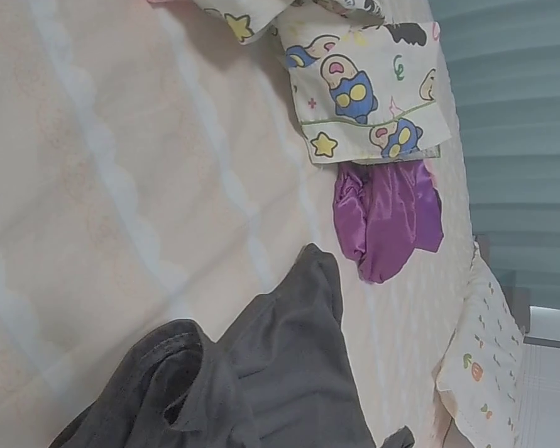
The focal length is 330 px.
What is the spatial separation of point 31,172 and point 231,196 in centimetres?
12.5

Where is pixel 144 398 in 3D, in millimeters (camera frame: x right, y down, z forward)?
(-69, 86, 139)

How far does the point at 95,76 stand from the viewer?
15.5 cm

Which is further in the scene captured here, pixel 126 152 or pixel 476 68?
pixel 476 68

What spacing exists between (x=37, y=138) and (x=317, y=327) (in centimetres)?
22.4

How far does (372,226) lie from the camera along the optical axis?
13.02 inches

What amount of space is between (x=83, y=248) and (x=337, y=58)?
0.21 meters

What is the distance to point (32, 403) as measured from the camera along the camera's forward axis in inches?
4.20

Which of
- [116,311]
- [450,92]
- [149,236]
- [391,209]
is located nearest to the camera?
[116,311]

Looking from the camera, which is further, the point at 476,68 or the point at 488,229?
the point at 488,229

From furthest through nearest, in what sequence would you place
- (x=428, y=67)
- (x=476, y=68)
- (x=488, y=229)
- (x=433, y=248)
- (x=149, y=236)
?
1. (x=488, y=229)
2. (x=476, y=68)
3. (x=433, y=248)
4. (x=428, y=67)
5. (x=149, y=236)

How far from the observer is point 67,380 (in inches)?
4.82

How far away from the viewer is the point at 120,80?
6.53 inches

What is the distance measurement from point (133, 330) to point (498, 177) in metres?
1.61

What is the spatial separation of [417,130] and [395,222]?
9.5 centimetres

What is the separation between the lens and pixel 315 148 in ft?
0.95

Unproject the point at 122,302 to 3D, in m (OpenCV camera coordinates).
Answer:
(-0.082, 0.038, 0.153)

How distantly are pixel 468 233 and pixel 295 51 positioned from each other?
41.47 inches

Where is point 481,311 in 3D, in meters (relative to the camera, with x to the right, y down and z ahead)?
(0.626, 0.232, 0.911)

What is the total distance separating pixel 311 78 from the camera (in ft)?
0.82

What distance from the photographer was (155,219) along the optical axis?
176 mm

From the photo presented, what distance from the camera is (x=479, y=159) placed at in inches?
54.06
